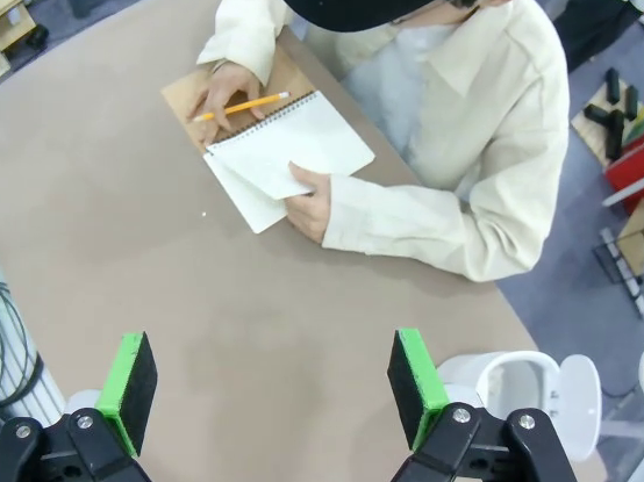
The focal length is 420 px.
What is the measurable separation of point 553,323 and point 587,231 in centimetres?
49.2

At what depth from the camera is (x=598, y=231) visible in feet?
5.605

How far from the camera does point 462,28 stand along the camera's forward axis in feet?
1.460

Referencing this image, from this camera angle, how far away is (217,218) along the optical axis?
555 mm

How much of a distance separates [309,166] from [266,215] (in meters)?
0.095

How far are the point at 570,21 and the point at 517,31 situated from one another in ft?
4.583

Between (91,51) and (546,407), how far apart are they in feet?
2.823

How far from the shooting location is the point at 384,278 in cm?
56.7

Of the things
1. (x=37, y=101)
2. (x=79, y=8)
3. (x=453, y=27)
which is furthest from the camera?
(x=79, y=8)

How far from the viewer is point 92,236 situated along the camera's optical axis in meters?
0.522

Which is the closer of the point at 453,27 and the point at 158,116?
the point at 453,27

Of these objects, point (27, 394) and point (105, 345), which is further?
point (27, 394)

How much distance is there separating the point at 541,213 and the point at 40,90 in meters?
0.796

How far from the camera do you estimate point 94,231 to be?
20.64 inches

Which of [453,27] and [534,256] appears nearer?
[453,27]

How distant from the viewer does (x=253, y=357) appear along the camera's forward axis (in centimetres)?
51.6

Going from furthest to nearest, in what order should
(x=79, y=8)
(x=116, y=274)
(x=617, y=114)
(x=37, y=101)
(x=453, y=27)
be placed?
(x=617, y=114) → (x=79, y=8) → (x=37, y=101) → (x=116, y=274) → (x=453, y=27)

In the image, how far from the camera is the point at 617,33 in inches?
51.15

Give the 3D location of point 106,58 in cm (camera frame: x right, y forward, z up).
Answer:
(-35.8, 59.7, 30.7)

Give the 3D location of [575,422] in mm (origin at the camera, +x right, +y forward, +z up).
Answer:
(274, 366, -193)

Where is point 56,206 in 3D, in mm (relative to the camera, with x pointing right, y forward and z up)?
(-382, 524, 50)

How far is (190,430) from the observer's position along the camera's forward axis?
479mm

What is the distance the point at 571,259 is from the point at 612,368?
561 millimetres
